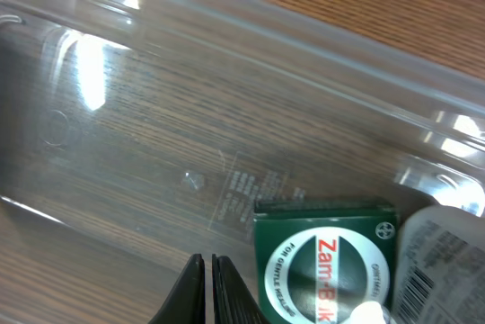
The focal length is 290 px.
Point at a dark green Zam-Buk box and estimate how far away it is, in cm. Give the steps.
Position in the image: (324, 241)
Edges: (257, 261), (393, 261)
Span in the image = 393 - 257 = 136 px
Real span ≈ 6.2 cm
Distance = focal length · real span / span in the image = 290 · 6.2 / 136 = 13.2 cm
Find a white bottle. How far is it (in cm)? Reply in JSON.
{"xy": [450, 271], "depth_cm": 11.3}
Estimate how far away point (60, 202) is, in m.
0.178
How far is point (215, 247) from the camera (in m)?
0.171
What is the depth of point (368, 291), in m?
0.134
